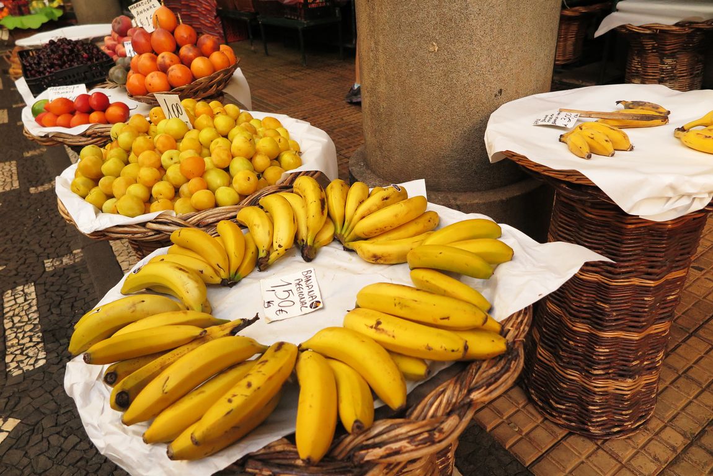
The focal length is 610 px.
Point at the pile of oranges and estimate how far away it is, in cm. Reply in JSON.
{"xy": [174, 56], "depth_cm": 236.0}
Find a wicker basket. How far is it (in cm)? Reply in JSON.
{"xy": [196, 86], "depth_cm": 229.5}
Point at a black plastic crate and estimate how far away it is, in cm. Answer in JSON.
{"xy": [66, 73], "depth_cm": 271.4}
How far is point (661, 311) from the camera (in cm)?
160.7
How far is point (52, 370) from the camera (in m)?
2.08
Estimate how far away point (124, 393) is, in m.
1.19
